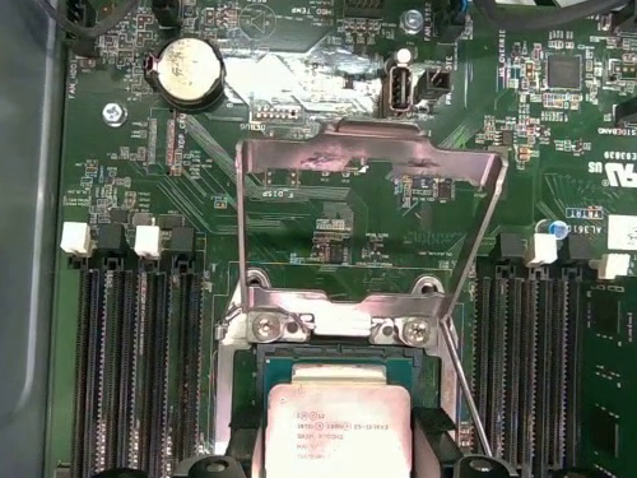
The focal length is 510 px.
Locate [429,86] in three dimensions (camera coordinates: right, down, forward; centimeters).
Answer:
(3.5, -4.7, 15.6)

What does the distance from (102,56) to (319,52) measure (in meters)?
0.070

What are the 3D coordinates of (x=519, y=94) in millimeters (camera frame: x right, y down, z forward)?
(67, -48, 168)

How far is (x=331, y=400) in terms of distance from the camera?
151 mm

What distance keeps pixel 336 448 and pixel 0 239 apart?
0.364ft

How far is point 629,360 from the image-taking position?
0.456ft

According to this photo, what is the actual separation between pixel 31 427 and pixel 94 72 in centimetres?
11.2

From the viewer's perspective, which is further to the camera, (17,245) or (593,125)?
(593,125)

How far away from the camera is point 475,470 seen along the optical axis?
0.343 feet

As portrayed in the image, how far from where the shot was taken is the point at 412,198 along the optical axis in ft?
0.540

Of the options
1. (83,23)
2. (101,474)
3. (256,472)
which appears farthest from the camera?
(83,23)

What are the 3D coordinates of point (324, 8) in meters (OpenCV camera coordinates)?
(0.002, -0.076, 0.165)

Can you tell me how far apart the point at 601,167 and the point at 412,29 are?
0.257 ft

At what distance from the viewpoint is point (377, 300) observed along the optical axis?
0.519ft

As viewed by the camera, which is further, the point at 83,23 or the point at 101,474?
the point at 83,23

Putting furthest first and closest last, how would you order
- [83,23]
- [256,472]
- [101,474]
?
[83,23]
[256,472]
[101,474]

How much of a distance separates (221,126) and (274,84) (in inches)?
0.87

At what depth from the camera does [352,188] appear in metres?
0.164

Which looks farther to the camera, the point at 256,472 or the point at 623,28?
the point at 623,28

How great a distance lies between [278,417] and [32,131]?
11.1 cm

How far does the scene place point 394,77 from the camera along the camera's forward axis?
0.157 meters

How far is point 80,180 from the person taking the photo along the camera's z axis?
0.159 m

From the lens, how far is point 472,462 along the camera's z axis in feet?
0.359
